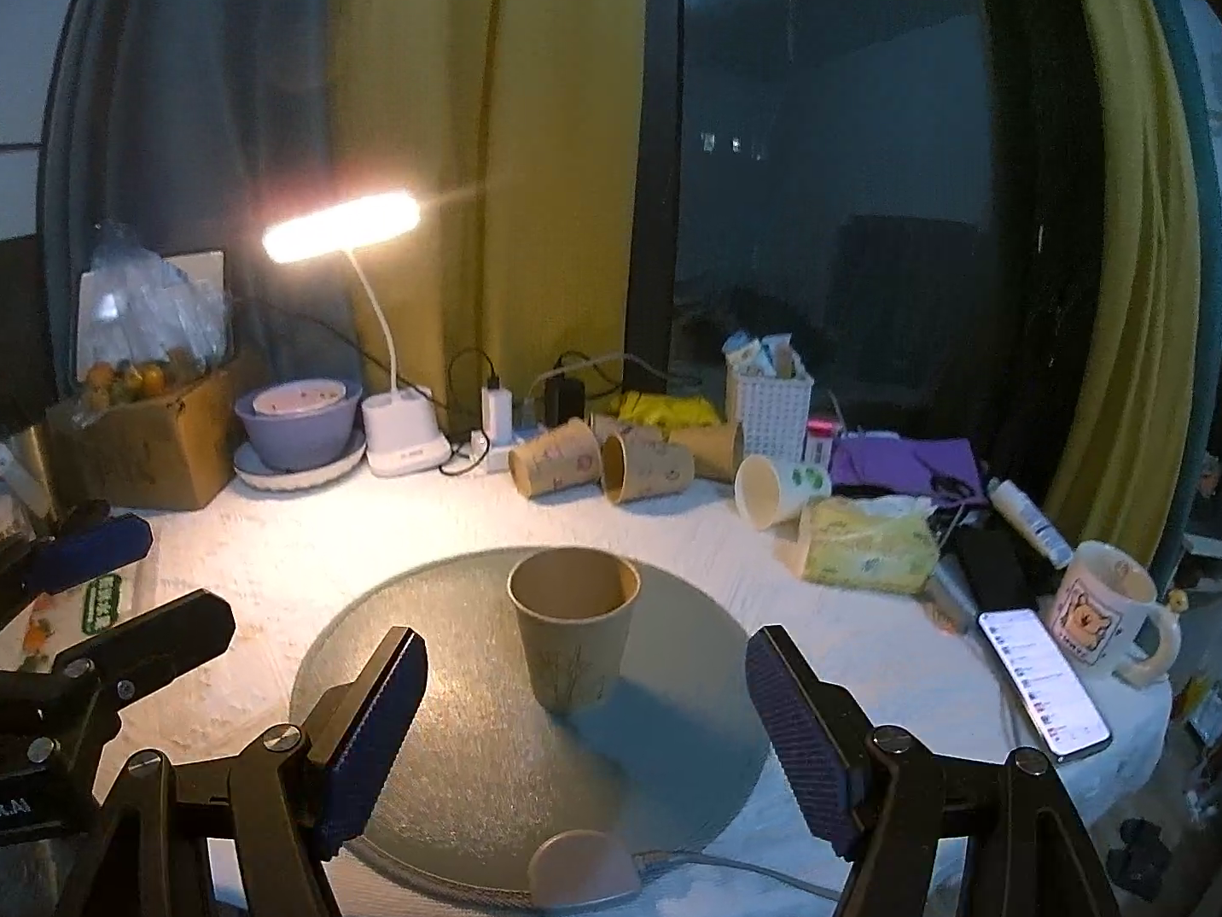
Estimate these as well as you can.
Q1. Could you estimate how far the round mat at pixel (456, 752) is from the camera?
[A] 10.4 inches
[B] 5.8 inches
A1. A

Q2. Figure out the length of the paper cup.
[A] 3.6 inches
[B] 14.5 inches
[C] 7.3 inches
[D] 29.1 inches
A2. A

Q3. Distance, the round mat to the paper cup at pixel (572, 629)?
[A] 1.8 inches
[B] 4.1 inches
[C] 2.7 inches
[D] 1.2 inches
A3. B

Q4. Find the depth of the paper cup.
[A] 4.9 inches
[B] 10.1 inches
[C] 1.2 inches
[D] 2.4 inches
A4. B

